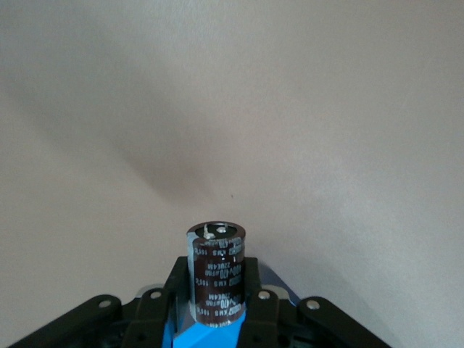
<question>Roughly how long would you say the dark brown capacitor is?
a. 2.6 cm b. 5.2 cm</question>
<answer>b</answer>
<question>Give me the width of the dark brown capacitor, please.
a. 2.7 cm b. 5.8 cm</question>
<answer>a</answer>
